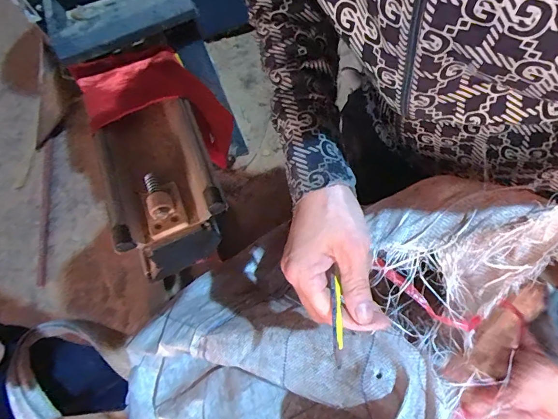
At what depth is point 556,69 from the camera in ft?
0.603

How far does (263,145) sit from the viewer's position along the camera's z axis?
139.6cm

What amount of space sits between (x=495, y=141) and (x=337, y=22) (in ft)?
0.585

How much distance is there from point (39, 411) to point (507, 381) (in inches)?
21.77

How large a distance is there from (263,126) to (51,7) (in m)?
0.858

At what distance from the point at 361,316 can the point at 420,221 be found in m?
0.102

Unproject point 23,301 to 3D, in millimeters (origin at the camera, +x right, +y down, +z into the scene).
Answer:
(-808, 293, 1286)

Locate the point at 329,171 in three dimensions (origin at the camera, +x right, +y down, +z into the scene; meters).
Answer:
(0.039, -0.029, 0.289)

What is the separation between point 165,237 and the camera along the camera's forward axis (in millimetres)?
518

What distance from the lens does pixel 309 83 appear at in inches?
12.58

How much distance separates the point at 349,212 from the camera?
0.283 metres

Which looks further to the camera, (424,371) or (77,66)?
(77,66)

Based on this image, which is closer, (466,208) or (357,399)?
(466,208)

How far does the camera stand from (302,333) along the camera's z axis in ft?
1.377

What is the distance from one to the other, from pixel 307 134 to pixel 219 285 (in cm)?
39.2

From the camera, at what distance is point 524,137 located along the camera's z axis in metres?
0.305

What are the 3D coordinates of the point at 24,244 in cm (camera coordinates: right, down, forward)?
(-91.6, 12.5, 146.0)

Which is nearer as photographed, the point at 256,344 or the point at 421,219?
the point at 421,219

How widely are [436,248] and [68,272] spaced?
1.327 meters

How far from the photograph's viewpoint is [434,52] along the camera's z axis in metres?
0.211

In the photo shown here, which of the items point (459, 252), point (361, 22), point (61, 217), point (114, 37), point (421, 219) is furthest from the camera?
point (61, 217)

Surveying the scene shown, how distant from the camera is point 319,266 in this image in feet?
0.937

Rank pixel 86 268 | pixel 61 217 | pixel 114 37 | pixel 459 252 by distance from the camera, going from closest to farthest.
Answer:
1. pixel 459 252
2. pixel 114 37
3. pixel 86 268
4. pixel 61 217
